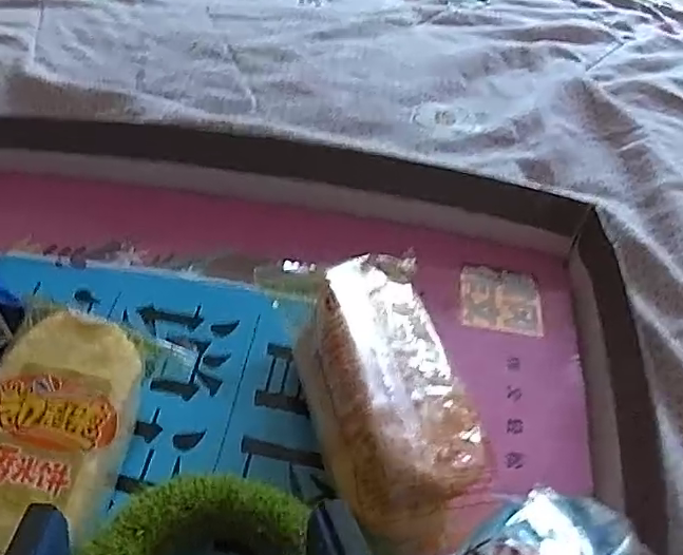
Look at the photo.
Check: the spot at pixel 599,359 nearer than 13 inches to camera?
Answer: yes
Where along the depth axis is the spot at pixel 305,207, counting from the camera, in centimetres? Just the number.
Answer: 26.5
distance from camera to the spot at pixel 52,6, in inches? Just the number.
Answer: 16.1
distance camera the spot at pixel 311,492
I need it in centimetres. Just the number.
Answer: 17.7
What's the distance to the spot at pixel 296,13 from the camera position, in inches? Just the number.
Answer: 16.2
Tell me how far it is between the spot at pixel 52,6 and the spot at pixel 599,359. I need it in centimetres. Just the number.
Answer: 41.5
